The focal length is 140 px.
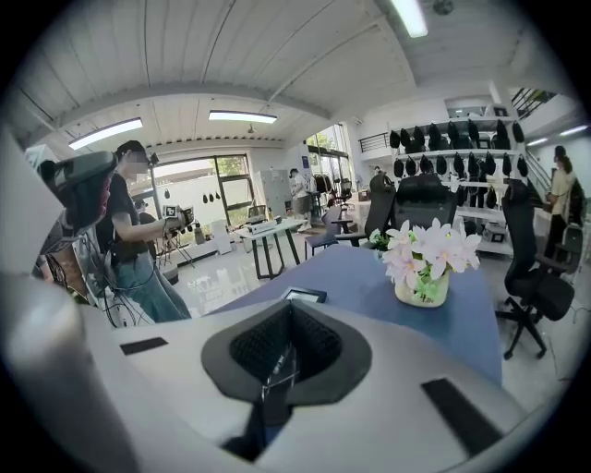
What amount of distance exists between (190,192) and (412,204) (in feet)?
14.591

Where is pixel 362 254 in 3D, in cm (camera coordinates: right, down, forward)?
(27.2, 8.5, 51.7)

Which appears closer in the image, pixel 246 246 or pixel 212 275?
pixel 212 275

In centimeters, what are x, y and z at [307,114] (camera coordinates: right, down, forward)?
(29.6, -247.7, 238.3)

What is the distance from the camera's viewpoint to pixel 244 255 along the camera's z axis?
310.3cm

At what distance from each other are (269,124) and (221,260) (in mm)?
3512

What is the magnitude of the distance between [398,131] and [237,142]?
12.196 feet

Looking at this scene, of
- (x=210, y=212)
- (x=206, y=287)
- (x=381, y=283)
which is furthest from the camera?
(x=210, y=212)

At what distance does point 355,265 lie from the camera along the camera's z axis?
0.457 metres

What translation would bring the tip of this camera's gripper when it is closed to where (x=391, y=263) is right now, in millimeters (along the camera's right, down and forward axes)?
(202, 8, 134)

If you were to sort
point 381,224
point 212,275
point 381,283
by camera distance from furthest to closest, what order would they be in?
point 212,275
point 381,224
point 381,283

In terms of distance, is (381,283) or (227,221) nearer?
(381,283)

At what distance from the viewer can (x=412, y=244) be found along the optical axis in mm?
203

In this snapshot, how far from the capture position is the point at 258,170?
3935 mm

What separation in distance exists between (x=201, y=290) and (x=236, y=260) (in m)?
1.090

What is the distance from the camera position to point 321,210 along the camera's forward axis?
539.5 centimetres

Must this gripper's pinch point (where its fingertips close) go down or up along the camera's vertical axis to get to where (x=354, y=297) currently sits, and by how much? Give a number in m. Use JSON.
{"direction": "down", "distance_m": 0.110}

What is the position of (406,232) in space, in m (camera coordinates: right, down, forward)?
(0.221, -0.001, 0.229)

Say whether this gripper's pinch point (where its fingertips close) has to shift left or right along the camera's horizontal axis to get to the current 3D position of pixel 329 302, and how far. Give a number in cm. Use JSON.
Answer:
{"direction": "right", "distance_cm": 9.6}

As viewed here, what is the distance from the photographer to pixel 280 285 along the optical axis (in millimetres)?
431

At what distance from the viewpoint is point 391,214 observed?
95.8 centimetres

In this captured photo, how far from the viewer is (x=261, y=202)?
390.7cm

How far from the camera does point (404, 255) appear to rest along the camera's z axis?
21.1cm

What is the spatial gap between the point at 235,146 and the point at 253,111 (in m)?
1.343

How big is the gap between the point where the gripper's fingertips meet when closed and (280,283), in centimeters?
35.9

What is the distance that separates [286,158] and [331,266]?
4.773m

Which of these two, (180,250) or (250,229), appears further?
(180,250)
